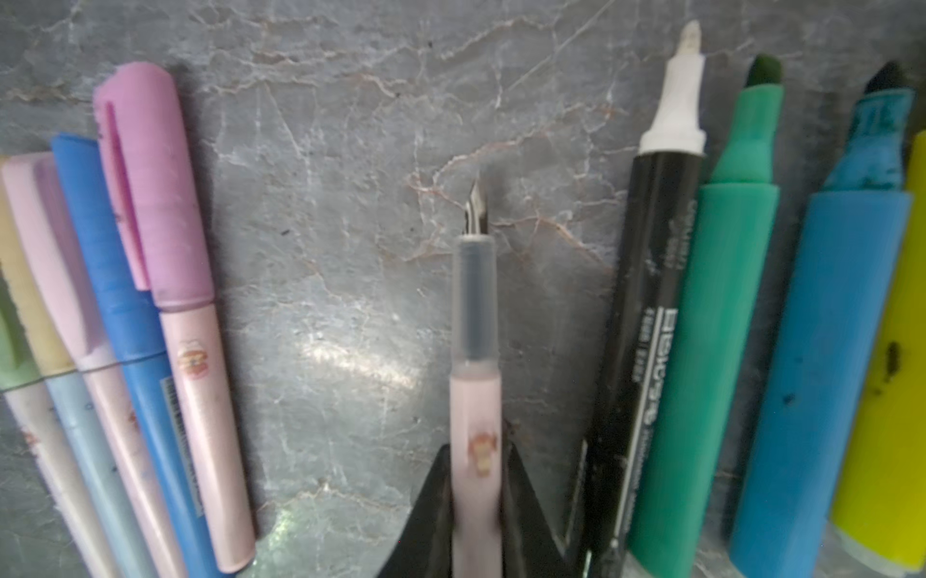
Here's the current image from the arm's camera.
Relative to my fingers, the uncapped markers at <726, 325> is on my right.
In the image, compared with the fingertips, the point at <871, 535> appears lower.
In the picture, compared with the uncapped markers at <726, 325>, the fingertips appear lower.
